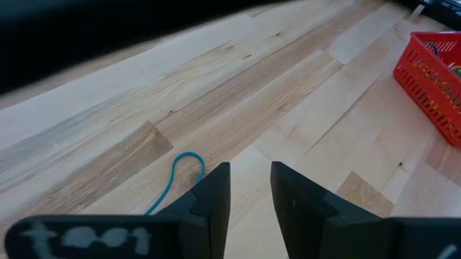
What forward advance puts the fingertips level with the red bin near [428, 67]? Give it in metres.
0.195 metres
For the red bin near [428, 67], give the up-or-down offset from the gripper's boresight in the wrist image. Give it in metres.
Up 0.034 metres
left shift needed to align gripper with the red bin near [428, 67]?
No
